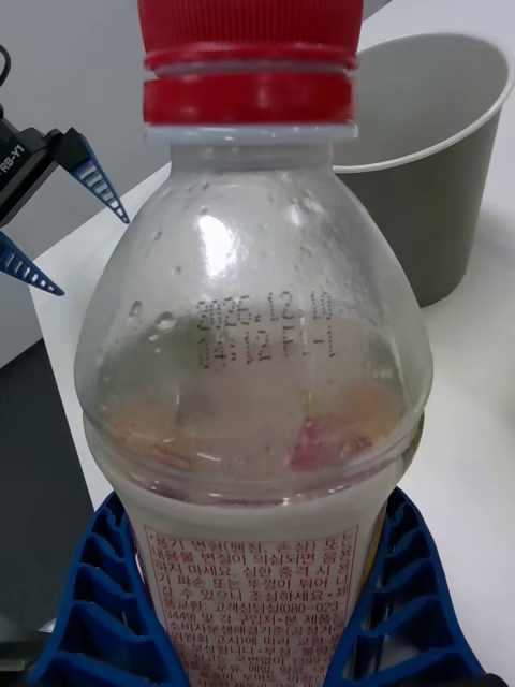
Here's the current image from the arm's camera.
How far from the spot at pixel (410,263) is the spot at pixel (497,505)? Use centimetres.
24.0 cm
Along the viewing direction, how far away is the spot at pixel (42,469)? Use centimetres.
159.0 cm
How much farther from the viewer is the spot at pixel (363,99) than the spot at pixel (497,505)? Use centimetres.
9.4 cm
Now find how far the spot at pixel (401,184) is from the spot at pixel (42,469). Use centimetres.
166.5 cm
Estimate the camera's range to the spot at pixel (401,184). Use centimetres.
33.8 cm
